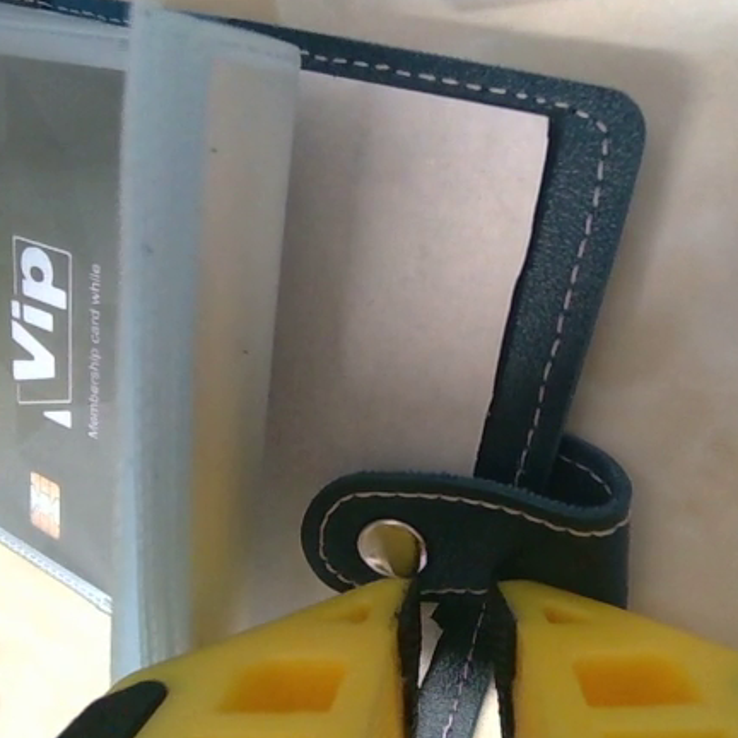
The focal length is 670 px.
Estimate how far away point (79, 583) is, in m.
0.120
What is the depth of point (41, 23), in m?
0.111
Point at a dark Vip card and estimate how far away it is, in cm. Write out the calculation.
Location: (29, 127)
Opposite edges: (19, 540), (28, 59)
Span in the image = √((28 - 19)² + (540 - 59)²) = 481 px
True span ≈ 8.7 cm
Depth = focal length · true span / span in the image = 670 · 8.7 / 481 = 12.1 cm
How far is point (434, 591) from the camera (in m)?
0.092
